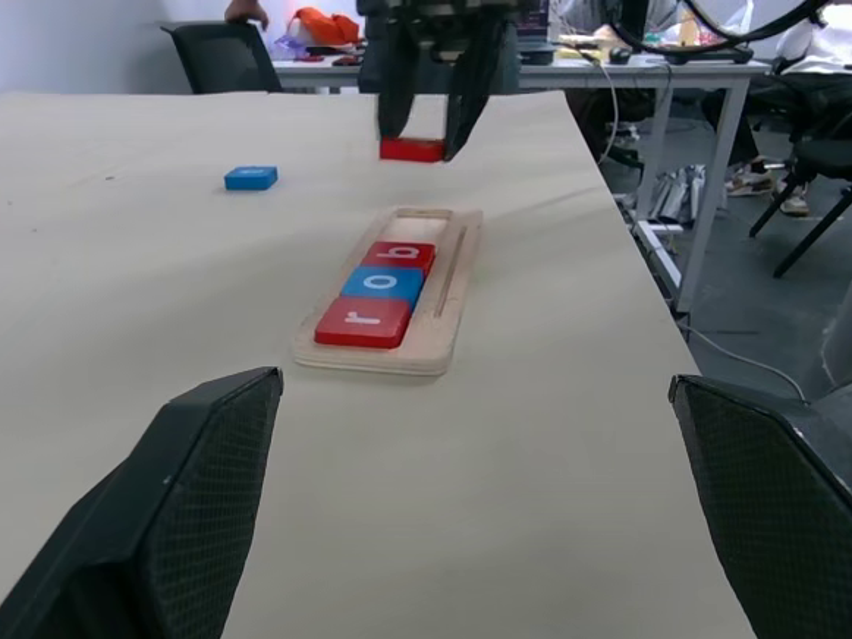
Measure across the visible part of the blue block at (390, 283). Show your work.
True size ≈ 3.1 cm
Edge pixels: (350, 277), (421, 288)
Apparent size = sqrt((421 - 350)^2 + (288 - 277)^2) = 72 px
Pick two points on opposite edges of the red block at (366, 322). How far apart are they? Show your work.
True size ≈ 3.1 cm
Edge pixels: (322, 320), (407, 324)
Apparent size = sqrt((407 - 322)^2 + (324 - 320)^2) = 85 px
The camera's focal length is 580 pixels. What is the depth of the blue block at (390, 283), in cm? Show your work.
Distance from the camera = focal length * true size / apparent size = 580 * 3.1 / 72 = 25.0 cm
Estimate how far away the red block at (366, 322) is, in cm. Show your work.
Distance from the camera = focal length * true size / apparent size = 580 * 3.1 / 85 = 21.2 cm
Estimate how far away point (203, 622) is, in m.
0.07
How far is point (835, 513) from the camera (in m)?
0.06
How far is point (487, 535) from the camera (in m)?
0.14
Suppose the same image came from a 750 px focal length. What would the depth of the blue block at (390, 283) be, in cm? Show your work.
Distance from the camera = focal length * true size / apparent size = 750 * 3.1 / 72 = 32.3 cm
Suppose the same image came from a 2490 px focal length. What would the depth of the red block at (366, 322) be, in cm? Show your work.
Distance from the camera = focal length * true size / apparent size = 2490 * 3.1 / 85 = 90.8 cm
